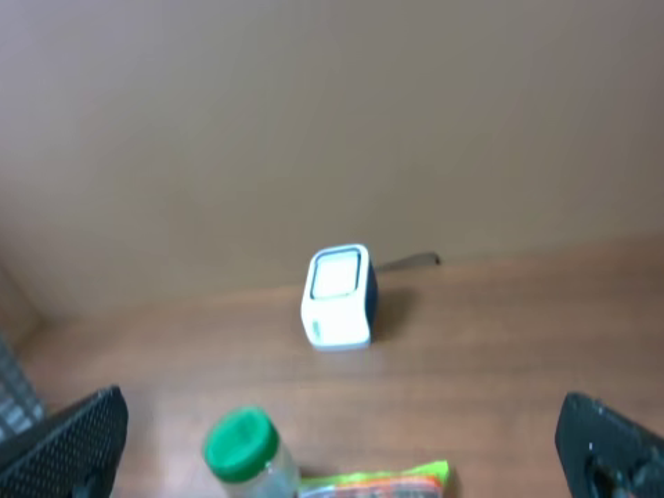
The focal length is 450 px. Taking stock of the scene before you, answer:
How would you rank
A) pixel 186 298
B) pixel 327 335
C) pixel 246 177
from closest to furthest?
1. pixel 327 335
2. pixel 246 177
3. pixel 186 298

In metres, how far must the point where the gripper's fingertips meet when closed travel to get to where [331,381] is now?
0.47

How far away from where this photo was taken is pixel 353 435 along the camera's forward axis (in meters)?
0.47

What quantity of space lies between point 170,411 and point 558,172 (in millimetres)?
597

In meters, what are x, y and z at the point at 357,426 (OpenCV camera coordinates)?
(0.027, 0.187, 0.472)

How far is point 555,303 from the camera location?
0.53 meters

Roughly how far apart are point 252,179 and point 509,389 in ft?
1.53

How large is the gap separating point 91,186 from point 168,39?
0.32 m

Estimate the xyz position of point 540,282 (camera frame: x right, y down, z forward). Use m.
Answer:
(0.268, 0.044, 0.570)

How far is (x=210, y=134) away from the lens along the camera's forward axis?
67.6 centimetres

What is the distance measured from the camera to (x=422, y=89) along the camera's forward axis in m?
0.56

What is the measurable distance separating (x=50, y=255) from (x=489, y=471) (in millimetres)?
916

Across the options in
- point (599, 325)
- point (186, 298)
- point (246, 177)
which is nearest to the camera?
point (599, 325)

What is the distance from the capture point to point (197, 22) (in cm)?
59.1

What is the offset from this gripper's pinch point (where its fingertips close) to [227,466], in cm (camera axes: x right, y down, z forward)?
(-8.9, 14.8, 28.2)

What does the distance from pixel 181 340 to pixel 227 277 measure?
140 millimetres

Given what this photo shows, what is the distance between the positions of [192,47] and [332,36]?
19.8cm

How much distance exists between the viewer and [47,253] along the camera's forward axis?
93.1cm

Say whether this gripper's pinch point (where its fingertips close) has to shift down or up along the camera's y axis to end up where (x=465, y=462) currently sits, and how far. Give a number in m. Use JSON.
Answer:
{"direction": "down", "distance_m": 0.157}

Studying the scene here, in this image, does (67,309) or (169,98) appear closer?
(169,98)

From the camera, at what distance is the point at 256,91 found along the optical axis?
62.1 cm

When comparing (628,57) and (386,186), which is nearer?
(628,57)

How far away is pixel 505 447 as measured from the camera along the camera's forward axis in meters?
0.40

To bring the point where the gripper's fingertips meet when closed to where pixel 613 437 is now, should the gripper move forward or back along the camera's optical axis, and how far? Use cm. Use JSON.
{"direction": "back", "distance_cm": 2.0}

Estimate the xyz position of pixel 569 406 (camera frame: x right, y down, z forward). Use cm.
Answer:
(4.8, 3.2, 8.9)

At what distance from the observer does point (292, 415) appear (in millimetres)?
518

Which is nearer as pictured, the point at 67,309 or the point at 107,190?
the point at 107,190
